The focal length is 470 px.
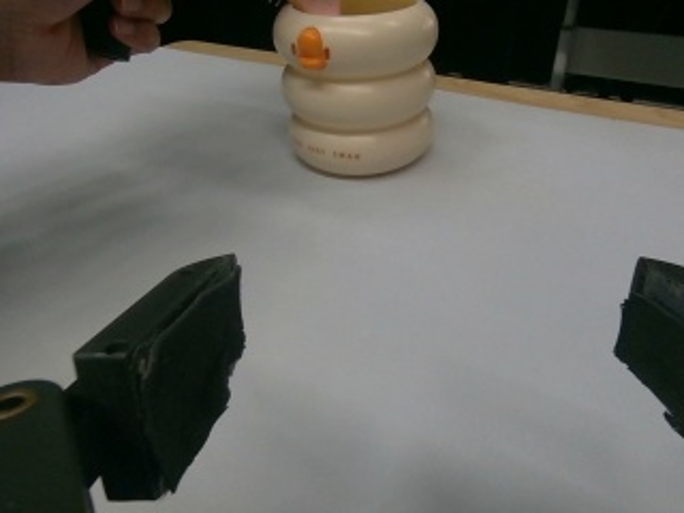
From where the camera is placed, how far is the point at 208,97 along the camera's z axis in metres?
0.451

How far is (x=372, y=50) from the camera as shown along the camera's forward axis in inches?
10.19

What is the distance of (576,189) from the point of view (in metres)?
0.284

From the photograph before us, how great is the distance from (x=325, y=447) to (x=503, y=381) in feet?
0.241

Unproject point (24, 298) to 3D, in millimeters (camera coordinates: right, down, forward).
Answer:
(-157, 21, 245)

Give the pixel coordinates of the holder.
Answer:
(360, 90)

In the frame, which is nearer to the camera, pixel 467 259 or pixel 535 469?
pixel 535 469

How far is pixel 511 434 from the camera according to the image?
16.3 cm

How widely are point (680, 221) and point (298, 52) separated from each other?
0.239 metres

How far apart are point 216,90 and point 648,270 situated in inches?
17.84

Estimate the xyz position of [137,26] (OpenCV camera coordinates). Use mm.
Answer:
(-107, -122, 255)

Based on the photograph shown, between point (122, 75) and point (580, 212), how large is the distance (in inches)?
19.00

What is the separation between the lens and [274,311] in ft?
0.733

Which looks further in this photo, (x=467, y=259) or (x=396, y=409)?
(x=467, y=259)

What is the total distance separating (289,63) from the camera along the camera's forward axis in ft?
0.932

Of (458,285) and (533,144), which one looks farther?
(533,144)

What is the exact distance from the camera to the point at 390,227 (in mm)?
268

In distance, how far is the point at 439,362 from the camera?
19.1cm
